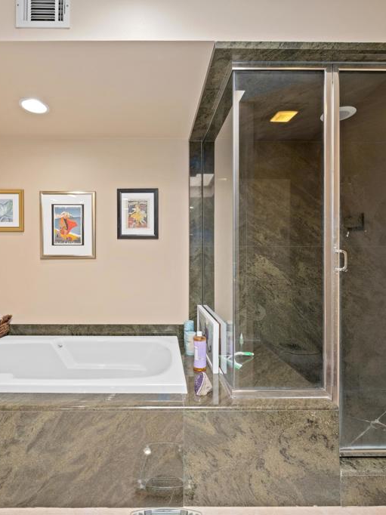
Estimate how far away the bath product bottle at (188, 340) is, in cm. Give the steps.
Endpoints: (189, 319), (189, 356)
Actual size ≈ 26.0 cm
Size in the image = 356 − 319 = 37 px
Focal length ≈ 280 px
Depth = focal length × actual size / size in the image = 280 × 26.0 / 37 = 196.8 cm
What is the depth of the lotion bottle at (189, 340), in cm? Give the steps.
Endpoints: (189, 319), (189, 356)
Actual size ≈ 25.9 cm
Size in the image = 356 − 319 = 37 px
Depth = focal length × actual size / size in the image = 280 × 25.9 / 37 = 196.0 cm
